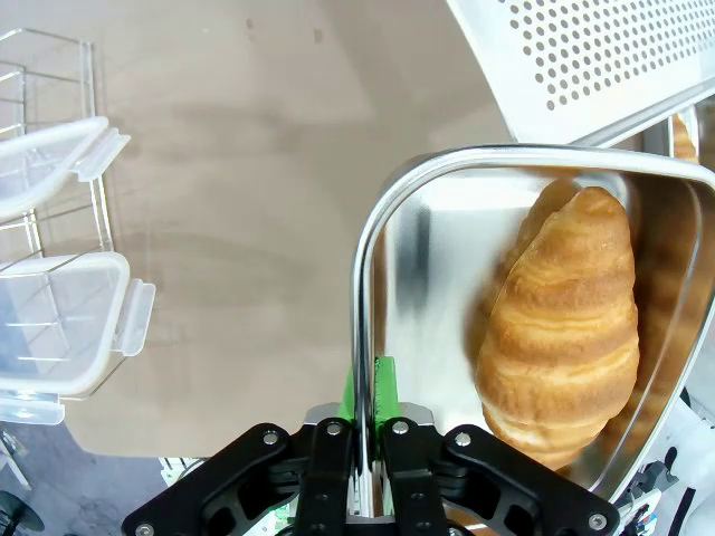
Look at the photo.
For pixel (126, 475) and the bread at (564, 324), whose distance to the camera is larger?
Pixel (126, 475).
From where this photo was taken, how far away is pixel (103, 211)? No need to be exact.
32 centimetres.
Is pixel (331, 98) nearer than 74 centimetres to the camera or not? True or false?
True.
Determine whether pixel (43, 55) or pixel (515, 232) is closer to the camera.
Pixel (515, 232).
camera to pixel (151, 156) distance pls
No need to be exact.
31 centimetres.
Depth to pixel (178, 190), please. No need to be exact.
32 centimetres.
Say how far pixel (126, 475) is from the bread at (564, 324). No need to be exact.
191 centimetres.
